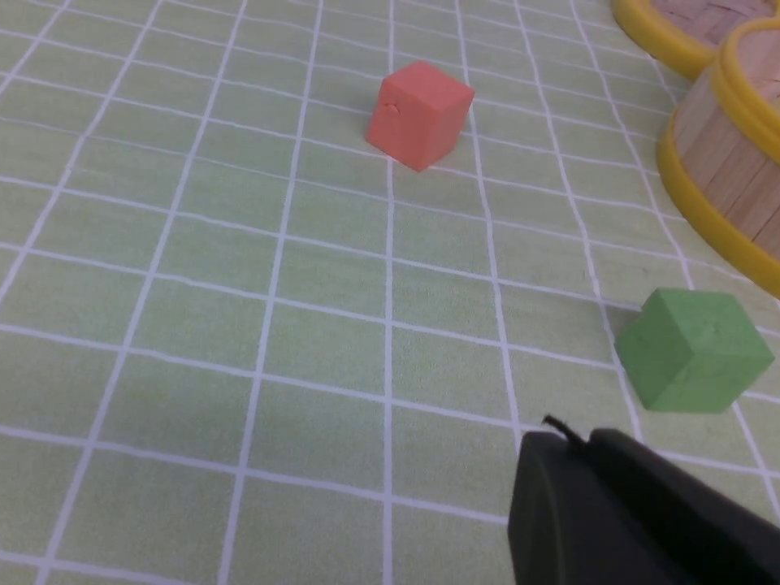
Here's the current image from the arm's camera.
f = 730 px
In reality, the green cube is 0.054 metres wide.
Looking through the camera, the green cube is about 0.264 metres away.
